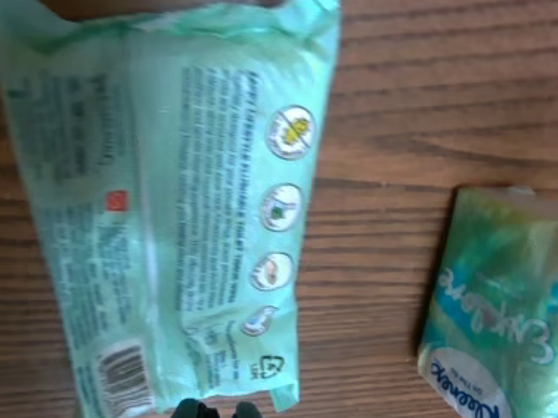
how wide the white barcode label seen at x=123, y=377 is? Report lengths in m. Best guess: 0.014 m.
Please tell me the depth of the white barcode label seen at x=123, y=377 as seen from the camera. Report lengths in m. About 0.144 m from the camera.
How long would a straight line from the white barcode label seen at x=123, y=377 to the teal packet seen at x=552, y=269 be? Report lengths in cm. Somewhere around 12.3 cm.
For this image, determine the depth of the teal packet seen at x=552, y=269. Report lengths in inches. I'd estimate 5.0 in.
